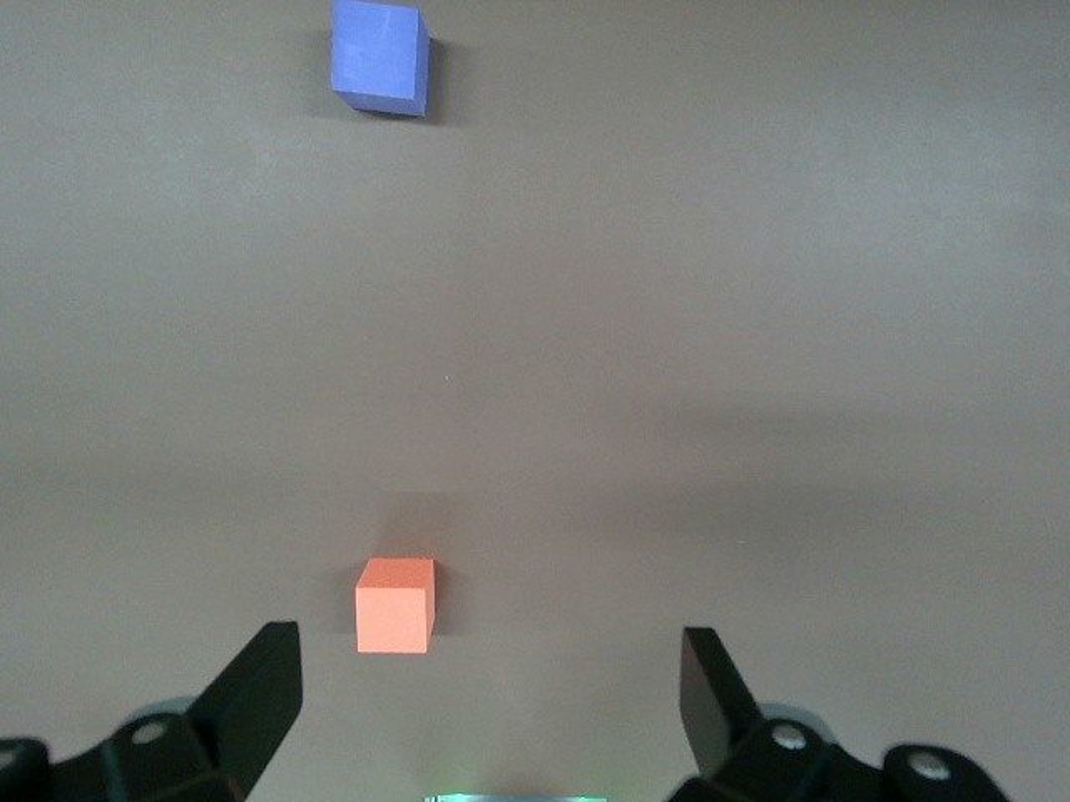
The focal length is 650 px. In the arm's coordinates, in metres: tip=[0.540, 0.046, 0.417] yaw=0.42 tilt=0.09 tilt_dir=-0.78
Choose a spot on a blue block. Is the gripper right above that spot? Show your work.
Blue block: at (380, 45)
Going straight down, the gripper lands at: (506, 376)
Error right in the picture ≈ -0.084 m
Error up in the picture ≈ 0.248 m
Picture right, in the arm's axes = (cos(yaw), sin(yaw)) = (cos(0.42), sin(0.42)) = (0.913, 0.408)
Picture up, in the arm's axes = (-sin(yaw), cos(yaw)) = (-0.408, 0.913)
Move = error right × picture right + error up × picture up = -0.084 × (0.913, 0.408) + 0.248 × (-0.408, 0.913) = (-0.178, 0.192) m
New position = tip + move = (0.540, 0.046) + (-0.178, 0.192) = (0.362, 0.238) m
Distance to move = √((-0.178)² + 0.192²) = 0.262 m
Lined up (within 0.02 m)? 0.262 ≥ 0.02, so no
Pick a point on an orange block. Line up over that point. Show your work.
Orange block: at (395, 588)
Going straight down, the gripper lands at: (506, 376)
Error right in the picture ≈ -0.099 m
Error up in the picture ≈ -0.177 m
Picture right, in the arm's axes = (cos(yaw), sin(yaw)) = (cos(0.42), sin(0.42)) = (0.913, 0.408)
Picture up, in the arm's axes = (-sin(yaw), cos(yaw)) = (-0.408, 0.913)
Move = error right × picture right + error up × picture up = -0.099 × (0.913, 0.408) + (-0.177) × (-0.408, 0.913) = (-0.018, -0.202) m
New position = tip + move = (0.540, 0.046) + (-0.018, -0.202) = (0.522, -0.156) m
Distance to move = √((-0.018)² + (-0.202)²) = 0.203 m
Lined up to begin with (within 0.02 m)? 0.203 ≥ 0.02, so no
